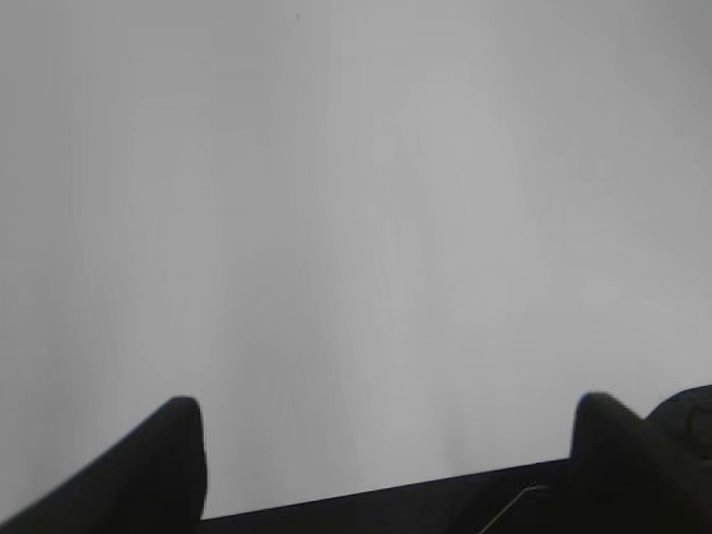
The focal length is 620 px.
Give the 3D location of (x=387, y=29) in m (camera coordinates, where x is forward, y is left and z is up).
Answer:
(0.411, -0.021, 0.156)

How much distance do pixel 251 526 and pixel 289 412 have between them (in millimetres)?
64

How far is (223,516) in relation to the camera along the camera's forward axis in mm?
343

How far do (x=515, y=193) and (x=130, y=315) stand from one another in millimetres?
240

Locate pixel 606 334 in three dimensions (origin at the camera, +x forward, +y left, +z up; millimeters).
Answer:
(347, -139, -37)

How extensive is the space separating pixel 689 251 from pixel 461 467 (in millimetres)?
177

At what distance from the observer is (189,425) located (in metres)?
0.111

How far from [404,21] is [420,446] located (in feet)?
0.883

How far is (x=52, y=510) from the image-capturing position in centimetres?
8.3

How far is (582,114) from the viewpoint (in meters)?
0.382

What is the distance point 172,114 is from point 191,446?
0.337 meters

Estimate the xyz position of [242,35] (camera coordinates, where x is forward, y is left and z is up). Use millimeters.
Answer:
(421, 76, 155)

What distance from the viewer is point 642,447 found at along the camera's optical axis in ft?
0.309

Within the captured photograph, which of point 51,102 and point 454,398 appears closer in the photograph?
point 454,398

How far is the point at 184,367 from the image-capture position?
36.5 cm

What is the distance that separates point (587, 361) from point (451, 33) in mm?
223

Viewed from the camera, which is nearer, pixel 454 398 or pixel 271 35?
pixel 454 398

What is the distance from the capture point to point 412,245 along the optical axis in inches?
14.62

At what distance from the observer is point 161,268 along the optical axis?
0.382 meters

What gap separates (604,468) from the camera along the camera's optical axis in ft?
0.337

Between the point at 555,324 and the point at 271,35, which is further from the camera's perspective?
the point at 271,35
